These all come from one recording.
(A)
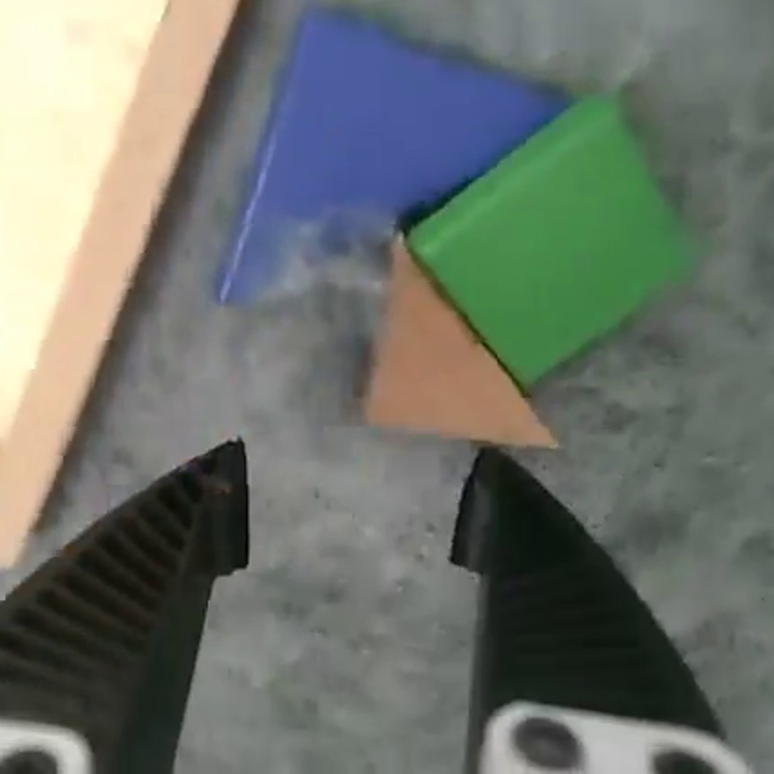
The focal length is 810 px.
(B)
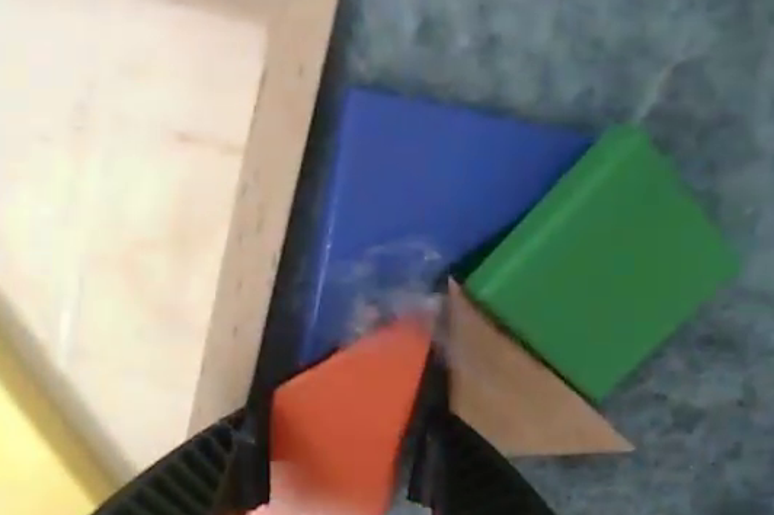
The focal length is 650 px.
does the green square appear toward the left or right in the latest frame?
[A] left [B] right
B
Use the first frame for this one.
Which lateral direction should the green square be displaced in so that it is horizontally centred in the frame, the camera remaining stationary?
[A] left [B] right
A
